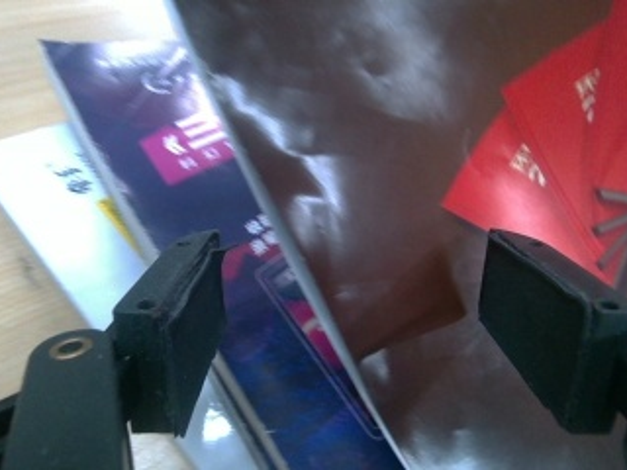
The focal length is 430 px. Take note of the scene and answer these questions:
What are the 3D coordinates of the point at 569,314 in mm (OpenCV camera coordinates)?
(40, 13, 67)

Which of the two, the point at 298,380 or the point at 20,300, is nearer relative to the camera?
the point at 298,380

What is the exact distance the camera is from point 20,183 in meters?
0.150

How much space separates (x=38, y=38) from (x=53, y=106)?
0.063 m

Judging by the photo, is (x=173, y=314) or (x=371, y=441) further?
(x=371, y=441)

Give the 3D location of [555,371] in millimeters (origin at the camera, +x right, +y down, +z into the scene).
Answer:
(41, 23, 71)

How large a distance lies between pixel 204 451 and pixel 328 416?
0.111 feet

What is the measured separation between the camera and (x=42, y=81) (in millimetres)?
214

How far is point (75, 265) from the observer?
13.5 cm

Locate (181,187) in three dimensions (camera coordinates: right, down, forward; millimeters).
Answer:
(-44, -16, 142)

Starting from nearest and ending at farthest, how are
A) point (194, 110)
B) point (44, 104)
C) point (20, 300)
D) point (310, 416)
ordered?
point (310, 416) → point (20, 300) → point (194, 110) → point (44, 104)

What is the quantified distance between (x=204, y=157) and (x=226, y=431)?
0.300ft

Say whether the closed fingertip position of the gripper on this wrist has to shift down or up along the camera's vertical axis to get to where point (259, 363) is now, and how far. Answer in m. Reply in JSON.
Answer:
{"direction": "down", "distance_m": 0.027}

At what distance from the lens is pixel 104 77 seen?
0.533ft

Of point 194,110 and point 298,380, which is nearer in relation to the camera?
point 298,380

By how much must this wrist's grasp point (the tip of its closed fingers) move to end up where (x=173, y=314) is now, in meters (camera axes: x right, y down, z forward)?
(-0.031, 0.005, -0.044)

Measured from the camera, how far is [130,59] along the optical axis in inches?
6.84

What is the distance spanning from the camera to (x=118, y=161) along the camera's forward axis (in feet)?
0.467

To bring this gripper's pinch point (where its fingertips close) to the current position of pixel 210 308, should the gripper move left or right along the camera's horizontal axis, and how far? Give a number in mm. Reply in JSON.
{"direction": "left", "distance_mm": 30}

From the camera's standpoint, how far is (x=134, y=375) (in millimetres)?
67

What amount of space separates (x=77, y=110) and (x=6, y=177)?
35 millimetres

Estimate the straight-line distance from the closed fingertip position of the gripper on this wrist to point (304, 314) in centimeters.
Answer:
2.2

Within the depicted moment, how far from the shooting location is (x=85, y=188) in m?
0.154

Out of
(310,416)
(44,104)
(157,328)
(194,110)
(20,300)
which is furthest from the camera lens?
(44,104)

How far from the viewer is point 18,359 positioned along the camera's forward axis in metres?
0.134

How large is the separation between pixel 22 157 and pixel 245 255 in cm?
9.9

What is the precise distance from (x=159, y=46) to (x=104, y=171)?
7.5cm
